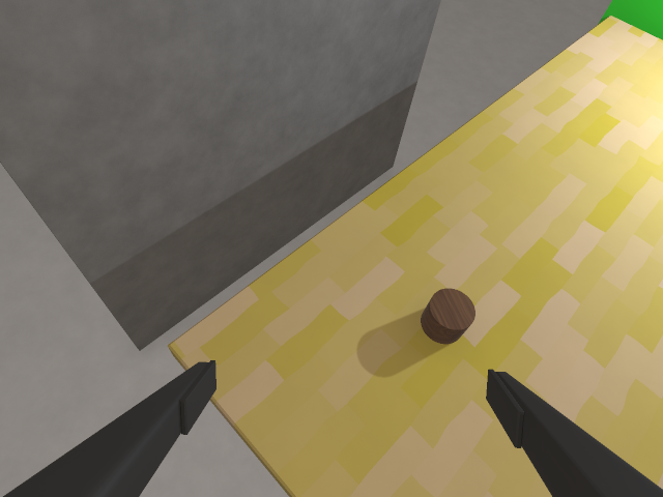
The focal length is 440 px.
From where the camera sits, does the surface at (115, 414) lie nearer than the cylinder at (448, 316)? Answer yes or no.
No
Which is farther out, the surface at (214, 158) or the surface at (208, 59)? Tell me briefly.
The surface at (214, 158) is further.
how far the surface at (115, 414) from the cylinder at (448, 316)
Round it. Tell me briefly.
I'd say 35 inches.
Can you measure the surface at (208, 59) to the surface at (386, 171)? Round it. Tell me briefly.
Somewhere around 35 inches.
